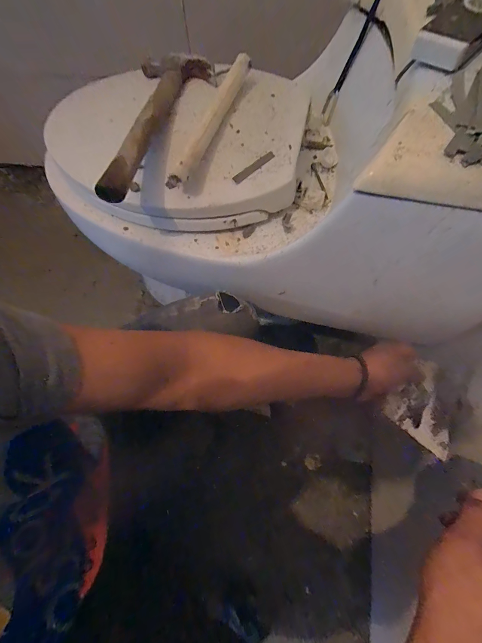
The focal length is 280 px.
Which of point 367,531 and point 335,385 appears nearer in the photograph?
point 335,385

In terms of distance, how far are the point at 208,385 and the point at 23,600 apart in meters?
0.206

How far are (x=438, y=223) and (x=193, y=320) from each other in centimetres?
28.6

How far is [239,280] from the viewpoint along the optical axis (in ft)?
1.393

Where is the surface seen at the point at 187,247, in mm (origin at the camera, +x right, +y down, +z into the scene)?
(-79, -109, 406)

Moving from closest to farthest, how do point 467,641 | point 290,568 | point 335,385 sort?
point 467,641
point 335,385
point 290,568

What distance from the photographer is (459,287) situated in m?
0.322

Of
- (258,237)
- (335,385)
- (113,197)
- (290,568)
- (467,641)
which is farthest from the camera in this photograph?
(290,568)

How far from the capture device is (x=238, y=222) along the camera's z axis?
399 mm

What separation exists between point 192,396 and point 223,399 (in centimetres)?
3.8

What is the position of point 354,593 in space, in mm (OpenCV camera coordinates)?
(234, 559, 567)

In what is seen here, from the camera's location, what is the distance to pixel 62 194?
17.39 inches

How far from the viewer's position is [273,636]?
1.741 ft

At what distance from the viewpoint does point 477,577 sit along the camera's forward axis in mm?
207

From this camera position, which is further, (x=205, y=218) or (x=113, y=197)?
(x=205, y=218)

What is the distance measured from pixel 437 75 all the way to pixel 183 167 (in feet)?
0.907

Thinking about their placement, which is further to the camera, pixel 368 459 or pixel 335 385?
pixel 368 459

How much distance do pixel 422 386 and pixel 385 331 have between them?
0.093 m

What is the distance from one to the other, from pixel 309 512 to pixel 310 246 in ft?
2.025

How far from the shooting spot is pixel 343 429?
2.204 ft

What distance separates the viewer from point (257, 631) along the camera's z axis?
1.749 ft

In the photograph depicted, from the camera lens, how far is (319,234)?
307 millimetres

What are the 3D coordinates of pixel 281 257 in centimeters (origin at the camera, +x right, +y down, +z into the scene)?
(5.1, -8.2, 35.3)
